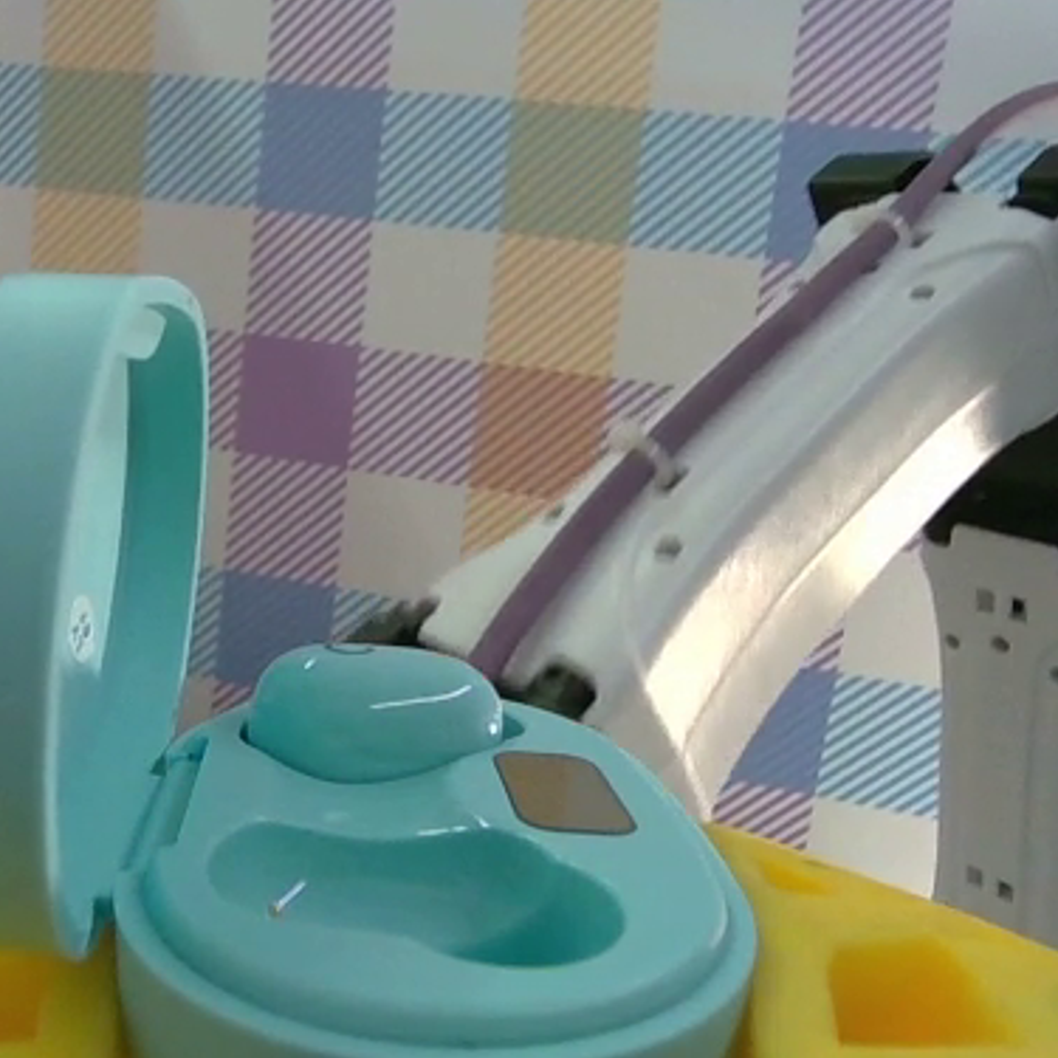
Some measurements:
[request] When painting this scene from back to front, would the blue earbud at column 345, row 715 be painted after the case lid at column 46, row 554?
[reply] no
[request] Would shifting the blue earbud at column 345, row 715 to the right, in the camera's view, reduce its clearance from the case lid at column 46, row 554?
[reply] no
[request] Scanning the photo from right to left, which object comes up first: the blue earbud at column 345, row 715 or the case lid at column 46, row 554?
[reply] the blue earbud
